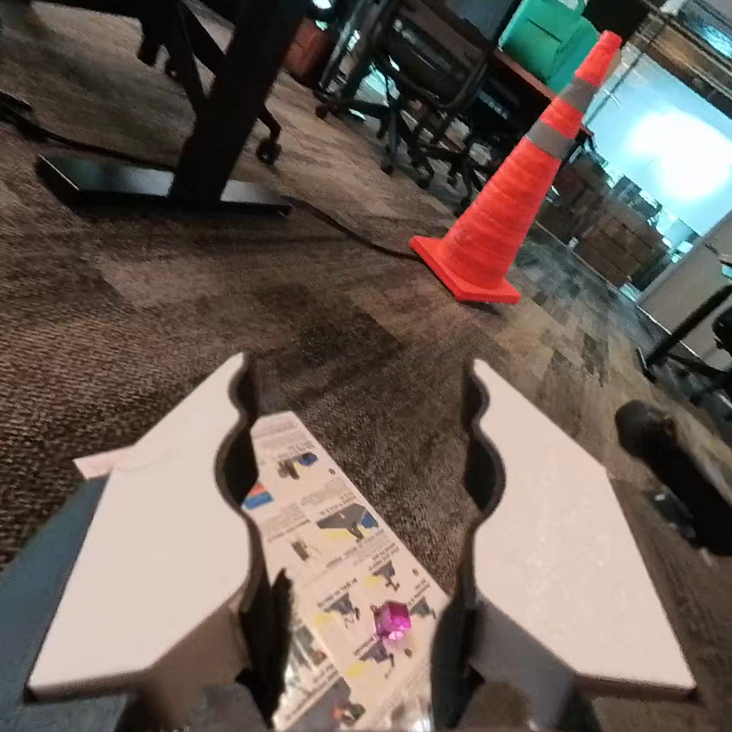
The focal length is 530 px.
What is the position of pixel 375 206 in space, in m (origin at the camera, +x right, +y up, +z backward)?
(0.039, 0.541, -1.895)

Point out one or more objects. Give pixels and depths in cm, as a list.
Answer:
- orange traffic cone (507, 208): 154.6 cm

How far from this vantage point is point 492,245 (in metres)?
1.59

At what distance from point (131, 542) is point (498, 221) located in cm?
160.4

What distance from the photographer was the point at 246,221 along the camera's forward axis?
108.0 cm

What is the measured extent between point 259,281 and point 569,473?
853 mm

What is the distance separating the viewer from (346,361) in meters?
0.87

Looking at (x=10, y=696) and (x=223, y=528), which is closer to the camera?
(x=10, y=696)

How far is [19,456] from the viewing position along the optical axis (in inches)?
16.39

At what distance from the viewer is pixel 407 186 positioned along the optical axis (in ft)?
8.66

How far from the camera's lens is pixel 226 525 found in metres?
0.08

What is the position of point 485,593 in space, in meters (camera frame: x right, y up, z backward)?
(0.017, -0.031, -0.069)

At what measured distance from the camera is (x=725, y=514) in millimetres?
333

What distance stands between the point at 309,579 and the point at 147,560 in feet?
1.46

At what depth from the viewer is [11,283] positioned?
0.56m

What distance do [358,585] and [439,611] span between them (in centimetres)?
10.4

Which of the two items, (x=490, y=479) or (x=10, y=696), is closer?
(x=10, y=696)
